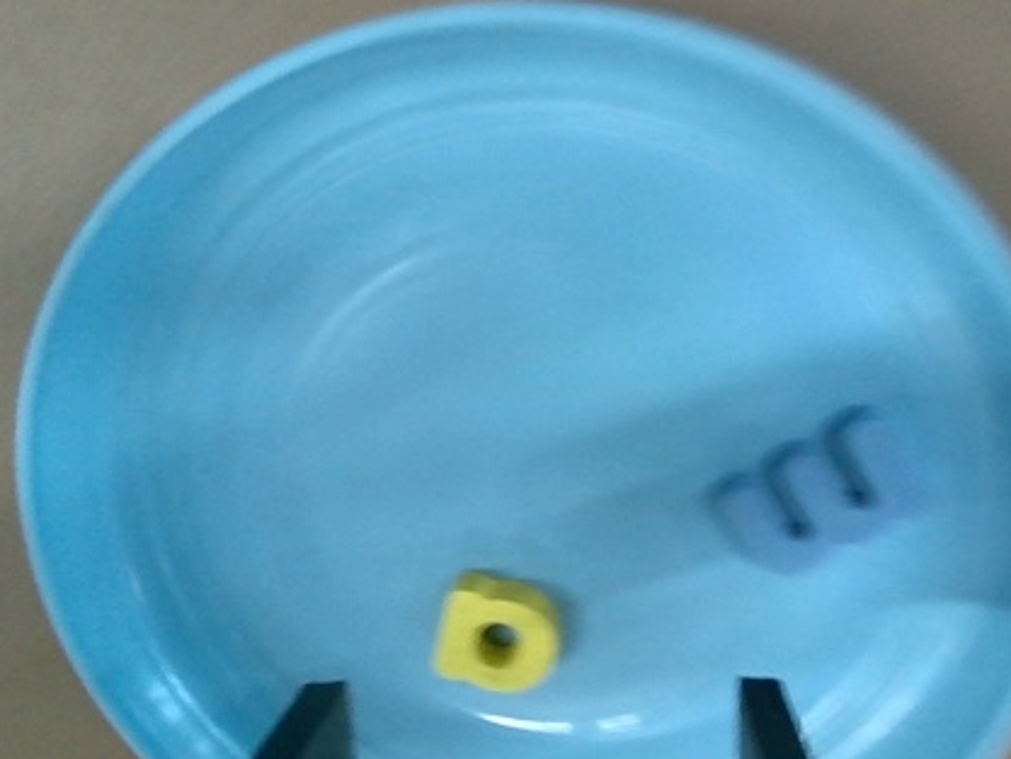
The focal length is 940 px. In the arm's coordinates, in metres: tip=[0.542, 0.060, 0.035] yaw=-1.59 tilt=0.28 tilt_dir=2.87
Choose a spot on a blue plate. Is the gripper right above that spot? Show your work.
Blue plate: at (481, 280)
Where the gripper would land: (568, 590)
Error right in the picture ~ -0.014 m
Error up in the picture ~ 0.069 m
Picture right, in the arm's axes = (cos(yaw), sin(yaw)) = (cos(-1.59), sin(-1.59)) = (-0.019, -1.000)
Picture up, in the arm's axes = (-sin(yaw), cos(yaw)) = (1.000, -0.019)
Move = error right * picture right + error up * picture up = -0.014 * (-0.019, -1.000) + 0.069 * (1.000, -0.019) = (0.069, 0.013) m
New position = tip + move = (0.542, 0.060) + (0.069, 0.013) = (0.611, 0.073) m
Distance to move = sqrt(0.069**2 + 0.013**2) = 0.070 m
Lined up (within 0.02 m)? 0.070 >= 0.02, so no
